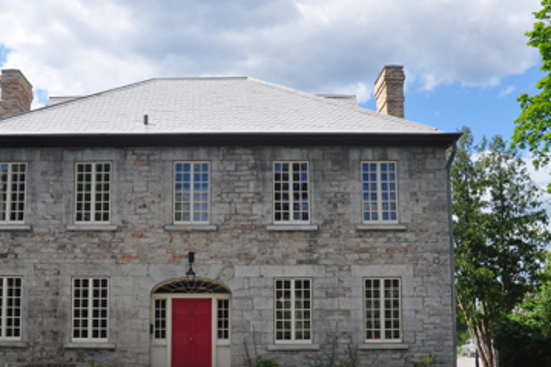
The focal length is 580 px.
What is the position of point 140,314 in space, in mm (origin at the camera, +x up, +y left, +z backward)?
(-3766, 3895, -16121)

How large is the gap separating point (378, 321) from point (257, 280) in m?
3.70

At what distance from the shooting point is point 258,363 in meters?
15.9

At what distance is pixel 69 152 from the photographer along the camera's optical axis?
670 inches

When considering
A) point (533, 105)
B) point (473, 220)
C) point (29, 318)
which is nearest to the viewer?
point (29, 318)

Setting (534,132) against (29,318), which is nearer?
(29,318)

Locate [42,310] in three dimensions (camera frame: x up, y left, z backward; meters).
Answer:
(-3.70, 6.79, -15.94)

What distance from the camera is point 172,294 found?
54.2ft

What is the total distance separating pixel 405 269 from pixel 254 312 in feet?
15.0

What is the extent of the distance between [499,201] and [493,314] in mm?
5174

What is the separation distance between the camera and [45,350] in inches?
619

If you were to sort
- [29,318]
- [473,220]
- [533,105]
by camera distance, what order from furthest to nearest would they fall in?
[473,220] → [533,105] → [29,318]

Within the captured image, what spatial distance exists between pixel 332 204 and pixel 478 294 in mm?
13131

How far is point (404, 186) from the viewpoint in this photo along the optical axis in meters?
17.7

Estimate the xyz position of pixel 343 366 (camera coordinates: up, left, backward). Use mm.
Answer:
(-5129, -1882, -16152)

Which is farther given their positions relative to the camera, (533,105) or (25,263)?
(533,105)

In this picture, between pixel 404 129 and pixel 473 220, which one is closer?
pixel 404 129

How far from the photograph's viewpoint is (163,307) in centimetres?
1655

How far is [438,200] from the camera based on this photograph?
17670 mm

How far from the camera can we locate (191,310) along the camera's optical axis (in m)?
16.5

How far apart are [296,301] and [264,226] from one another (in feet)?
7.82

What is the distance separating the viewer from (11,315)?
1601 centimetres

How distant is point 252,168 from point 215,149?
48.9 inches
